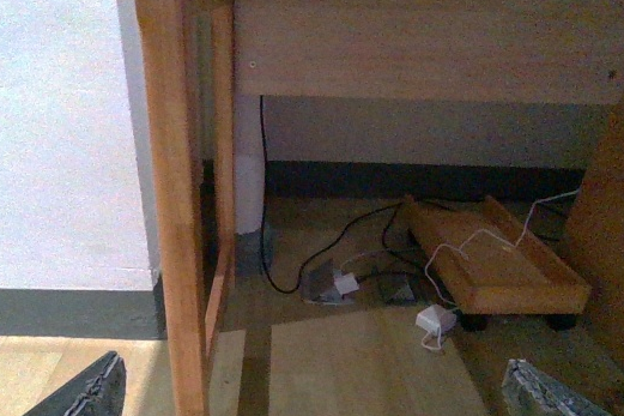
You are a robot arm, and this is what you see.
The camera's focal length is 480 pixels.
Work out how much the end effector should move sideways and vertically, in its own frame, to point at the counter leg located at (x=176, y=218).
Left 3.9 inches; down 4.5 inches
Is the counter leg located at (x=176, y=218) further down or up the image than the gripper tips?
Up
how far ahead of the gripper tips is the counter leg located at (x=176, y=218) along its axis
13.6 inches
